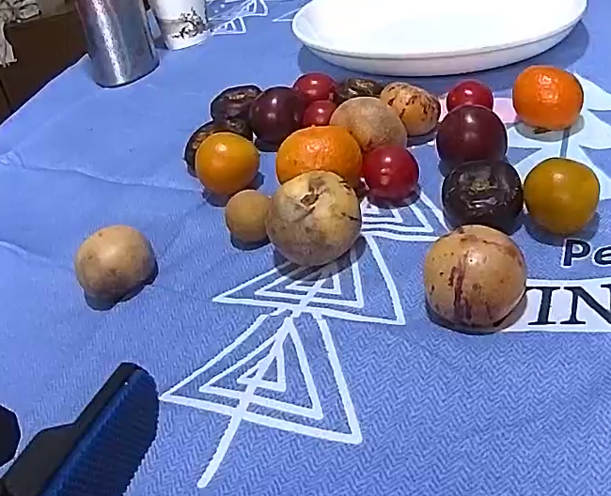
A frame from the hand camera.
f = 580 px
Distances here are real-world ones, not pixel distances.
How distant is the spot at pixel column 155, row 155 from the spot at pixel column 138, row 197?
=> about 5.8 centimetres
What margin of depth does the spot at pixel column 178, row 132 have over the spot at pixel column 49, row 488?
=> about 36.5 centimetres
Based on this photo, what's the distance between the spot at pixel column 245, row 32 and the spot at pixel column 178, row 132?
=> about 21.8 centimetres
